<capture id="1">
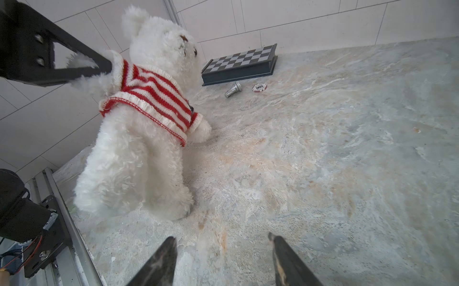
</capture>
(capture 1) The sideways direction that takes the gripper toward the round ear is left.
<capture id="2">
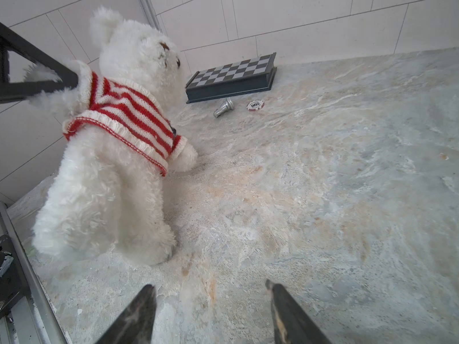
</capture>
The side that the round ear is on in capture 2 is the left.
